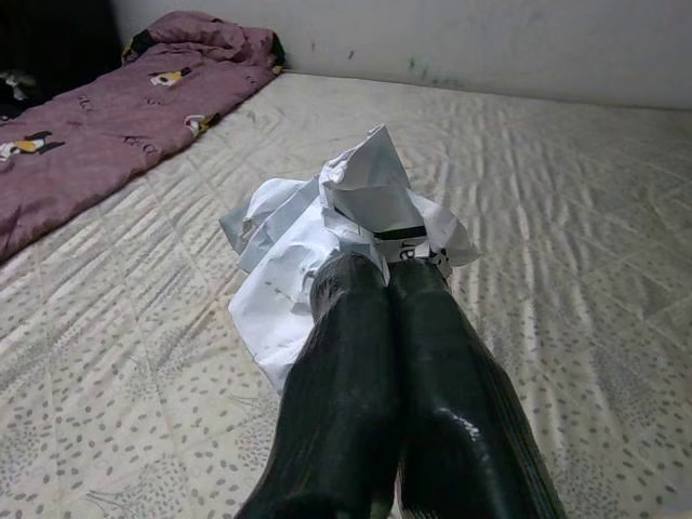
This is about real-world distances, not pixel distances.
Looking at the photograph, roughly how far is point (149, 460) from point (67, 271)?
349mm

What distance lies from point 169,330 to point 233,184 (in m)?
0.366

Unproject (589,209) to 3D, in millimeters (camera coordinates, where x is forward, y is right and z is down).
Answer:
(797, 443, -87)

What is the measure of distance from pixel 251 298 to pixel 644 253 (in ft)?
2.527

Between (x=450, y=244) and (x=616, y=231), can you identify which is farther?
(x=616, y=231)

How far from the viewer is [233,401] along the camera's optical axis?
18.60 inches

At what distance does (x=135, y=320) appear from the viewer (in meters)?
0.561

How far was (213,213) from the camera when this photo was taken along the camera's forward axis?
75.4 centimetres

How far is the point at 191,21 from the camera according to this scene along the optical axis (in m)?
1.326

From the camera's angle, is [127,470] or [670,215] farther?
[670,215]

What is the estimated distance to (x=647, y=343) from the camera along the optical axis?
55.5cm

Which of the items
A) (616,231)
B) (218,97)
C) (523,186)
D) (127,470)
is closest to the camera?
(127,470)

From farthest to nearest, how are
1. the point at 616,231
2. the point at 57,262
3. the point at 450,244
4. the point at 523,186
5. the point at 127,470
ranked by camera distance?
the point at 523,186, the point at 616,231, the point at 57,262, the point at 127,470, the point at 450,244

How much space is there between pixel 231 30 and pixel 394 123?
2.030ft

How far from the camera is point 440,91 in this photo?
1271 mm

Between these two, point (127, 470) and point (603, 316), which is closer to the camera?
point (127, 470)

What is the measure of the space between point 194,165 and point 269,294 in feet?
2.790

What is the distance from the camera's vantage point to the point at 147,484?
0.404 m

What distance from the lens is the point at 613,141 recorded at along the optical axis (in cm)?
102.7

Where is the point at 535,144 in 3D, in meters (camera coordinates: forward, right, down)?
(1.003, 0.434, -0.258)

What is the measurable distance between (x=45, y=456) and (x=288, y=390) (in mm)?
485

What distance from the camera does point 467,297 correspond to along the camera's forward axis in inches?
23.89

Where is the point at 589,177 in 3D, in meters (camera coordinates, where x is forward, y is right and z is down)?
(0.886, 0.493, -0.160)
